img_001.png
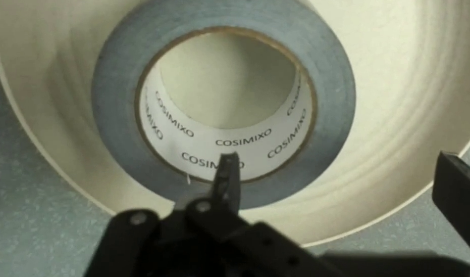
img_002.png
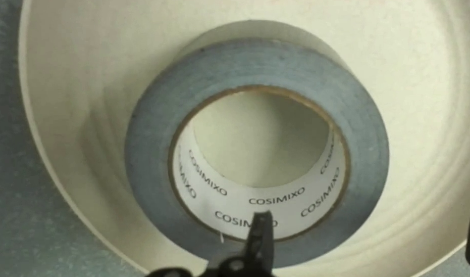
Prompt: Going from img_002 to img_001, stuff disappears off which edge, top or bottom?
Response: top

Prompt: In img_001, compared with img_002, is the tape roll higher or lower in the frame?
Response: higher

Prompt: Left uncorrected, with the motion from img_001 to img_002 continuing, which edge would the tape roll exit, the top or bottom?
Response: bottom

